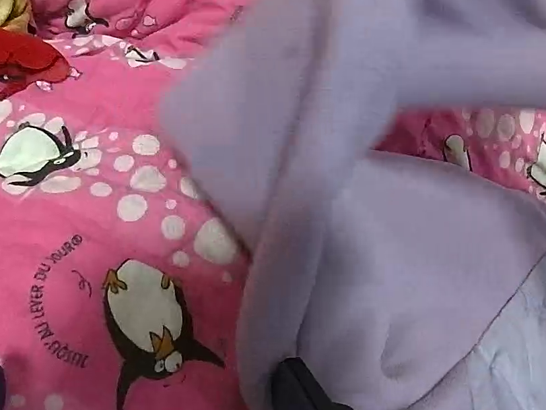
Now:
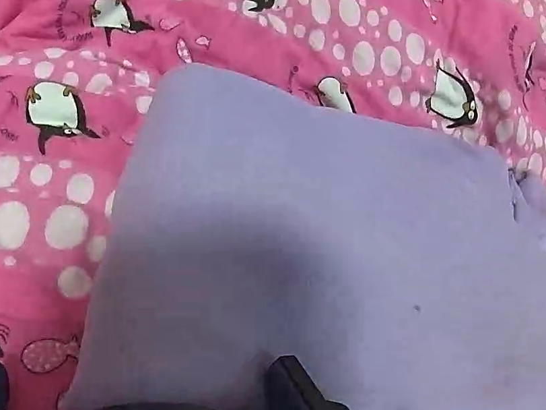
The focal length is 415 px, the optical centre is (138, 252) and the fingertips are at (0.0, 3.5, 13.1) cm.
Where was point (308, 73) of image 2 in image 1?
[438, 128]
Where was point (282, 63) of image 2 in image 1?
[419, 115]
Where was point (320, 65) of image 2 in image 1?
[450, 122]
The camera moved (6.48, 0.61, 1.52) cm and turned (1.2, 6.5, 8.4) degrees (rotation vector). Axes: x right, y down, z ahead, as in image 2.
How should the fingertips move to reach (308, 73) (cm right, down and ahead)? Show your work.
Match in image 1: (438, 128)
Lens distortion: too large to triangulate
Depth ≈ 25.1 cm
Right of the camera ≈ 11.8 cm
Down from the camera ≈ -12.3 cm
Offset = (right, down, depth) - fingertips = (11.8, -12.3, 25.1) - (0.0, 3.5, 13.1) = (11.8, -15.8, 12.0) cm
Between the fingers? no
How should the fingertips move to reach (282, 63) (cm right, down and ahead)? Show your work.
Match in image 1: (419, 115)
Lens distortion: too large to triangulate
Depth ≈ 24.7 cm
Right of the camera ≈ 9.7 cm
Down from the camera ≈ -12.7 cm
Offset = (right, down, depth) - fingertips = (9.7, -12.7, 24.7) - (0.0, 3.5, 13.1) = (9.7, -16.2, 11.6) cm
Between the fingers? no
